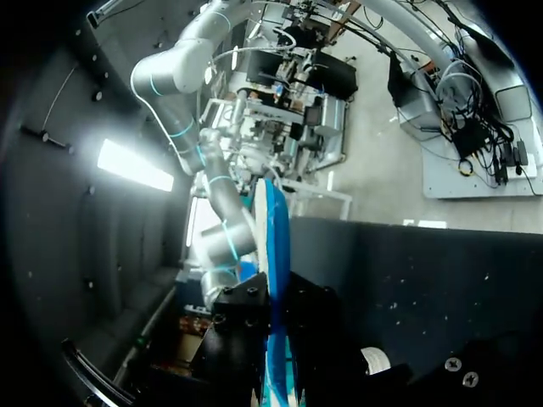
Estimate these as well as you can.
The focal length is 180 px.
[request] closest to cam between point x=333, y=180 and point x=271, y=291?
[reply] Point x=271, y=291 is nearer.
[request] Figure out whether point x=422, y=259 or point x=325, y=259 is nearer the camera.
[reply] Point x=422, y=259 is closer.
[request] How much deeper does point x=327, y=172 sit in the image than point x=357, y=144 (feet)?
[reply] Point x=327, y=172 is farther by 1.8 feet.
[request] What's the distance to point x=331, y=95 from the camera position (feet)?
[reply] Depth: 5.5 feet.
